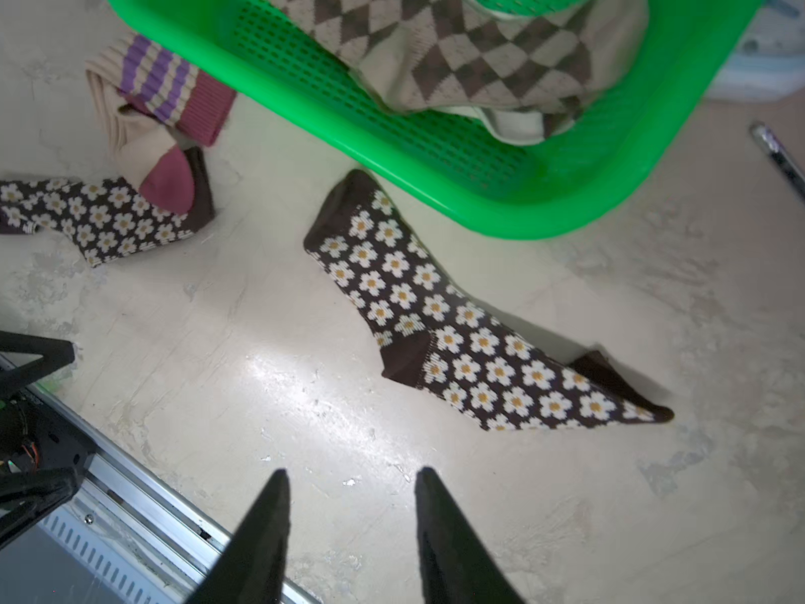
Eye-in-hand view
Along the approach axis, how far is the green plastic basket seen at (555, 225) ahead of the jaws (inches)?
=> 4.6 in
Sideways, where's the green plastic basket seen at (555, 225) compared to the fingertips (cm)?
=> right: 10.8 cm
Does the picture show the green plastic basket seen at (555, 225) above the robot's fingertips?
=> yes
